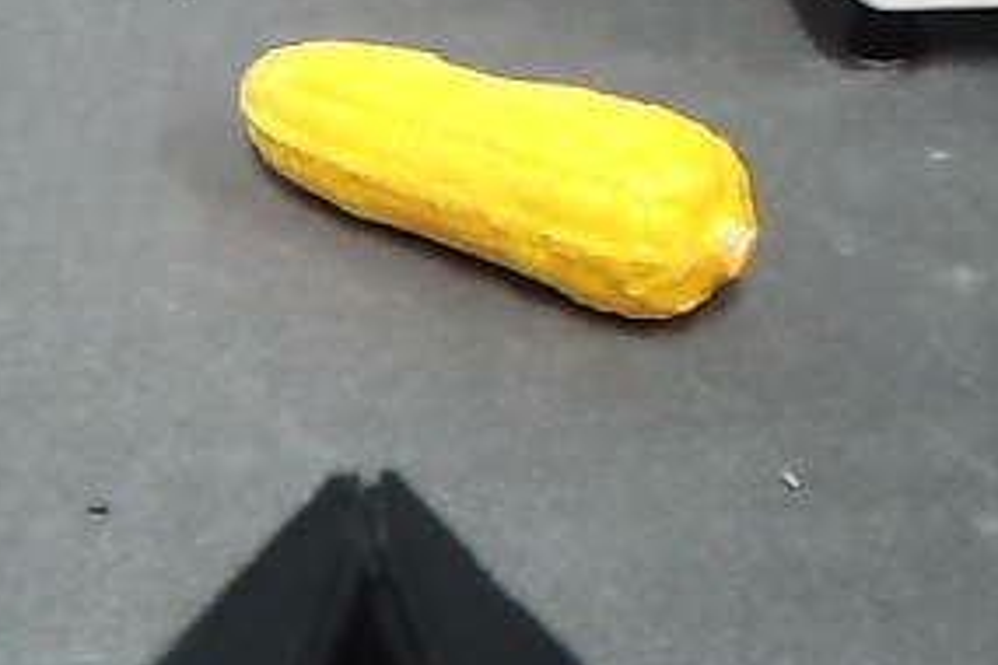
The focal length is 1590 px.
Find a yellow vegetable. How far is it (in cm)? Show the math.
Position in the image: (499, 173)
Endpoints: (475, 256), (519, 80)
Apparent size = √((519 − 475)² + (256 − 80)²) = 181 px
Actual size ≈ 4.1 cm
Distance = focal length × actual size ÷ apparent size = 1590 × 4.1 ÷ 181 = 36.0 cm
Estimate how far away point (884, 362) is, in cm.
33.5
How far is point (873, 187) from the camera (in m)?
0.392
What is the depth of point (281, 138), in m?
0.380
